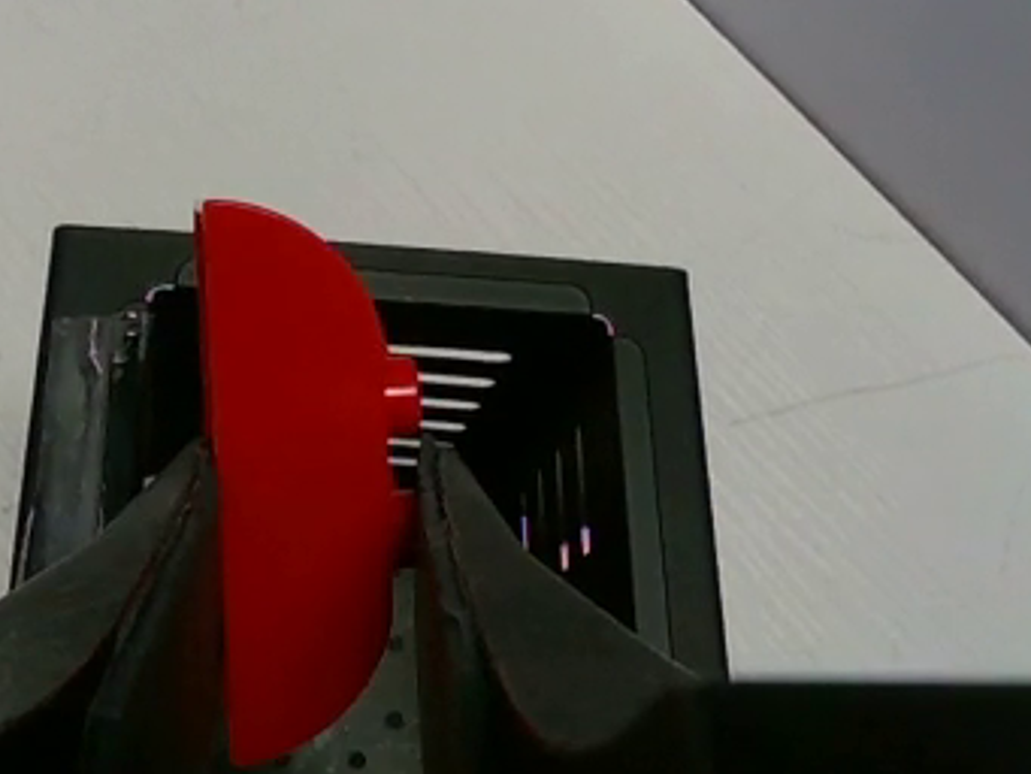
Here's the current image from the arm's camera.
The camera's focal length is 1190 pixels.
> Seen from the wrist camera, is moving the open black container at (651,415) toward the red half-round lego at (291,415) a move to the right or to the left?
left
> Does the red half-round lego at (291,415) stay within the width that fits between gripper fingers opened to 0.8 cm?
no
